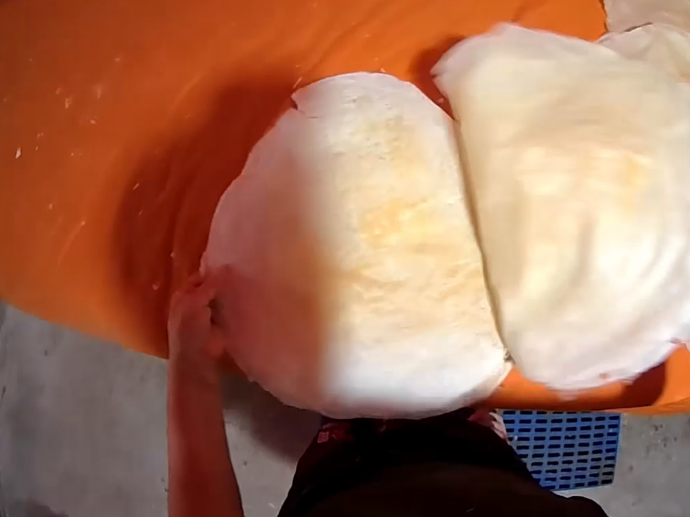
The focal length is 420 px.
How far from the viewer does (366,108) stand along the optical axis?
16.98 inches

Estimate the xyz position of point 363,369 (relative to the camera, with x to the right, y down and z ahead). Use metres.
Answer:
(0.016, 0.115, 0.425)

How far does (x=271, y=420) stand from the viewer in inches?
45.88

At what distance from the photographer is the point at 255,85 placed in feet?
1.713

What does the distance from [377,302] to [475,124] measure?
21.1cm

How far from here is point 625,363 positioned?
32.2 centimetres

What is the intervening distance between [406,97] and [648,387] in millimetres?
479

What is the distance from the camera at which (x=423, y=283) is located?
1.382ft

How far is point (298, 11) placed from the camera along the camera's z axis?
1.838 feet

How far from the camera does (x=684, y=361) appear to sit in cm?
40.2

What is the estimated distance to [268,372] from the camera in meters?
0.419

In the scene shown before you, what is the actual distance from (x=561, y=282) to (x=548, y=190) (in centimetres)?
9.0

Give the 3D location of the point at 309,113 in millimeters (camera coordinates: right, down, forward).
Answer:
(-43, -155, 434)

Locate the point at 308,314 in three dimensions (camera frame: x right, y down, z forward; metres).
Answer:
(-0.038, 0.058, 0.429)

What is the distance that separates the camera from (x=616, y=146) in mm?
333
